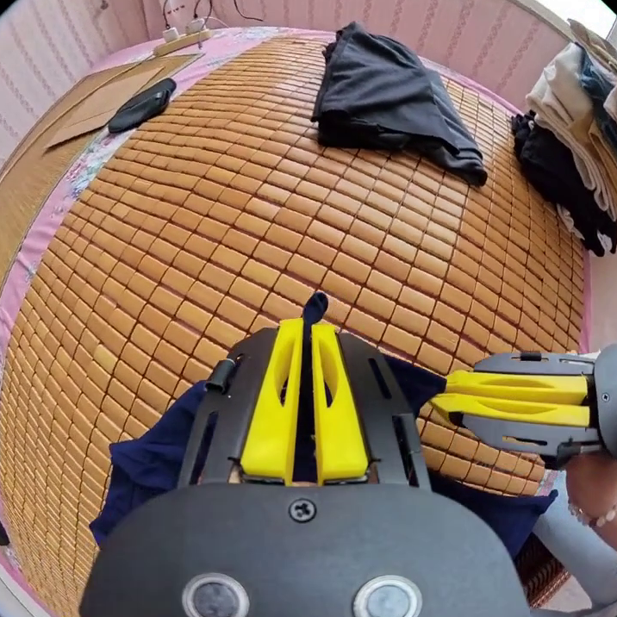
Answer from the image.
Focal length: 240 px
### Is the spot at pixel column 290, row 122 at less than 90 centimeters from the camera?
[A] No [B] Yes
B

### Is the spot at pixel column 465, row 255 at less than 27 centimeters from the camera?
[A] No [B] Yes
A

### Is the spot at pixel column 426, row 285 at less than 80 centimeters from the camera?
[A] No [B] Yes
B

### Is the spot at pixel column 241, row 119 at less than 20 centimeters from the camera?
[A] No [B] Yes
A

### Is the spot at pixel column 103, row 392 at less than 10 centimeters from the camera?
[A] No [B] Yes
A

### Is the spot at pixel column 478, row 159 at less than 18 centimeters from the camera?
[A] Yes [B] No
B

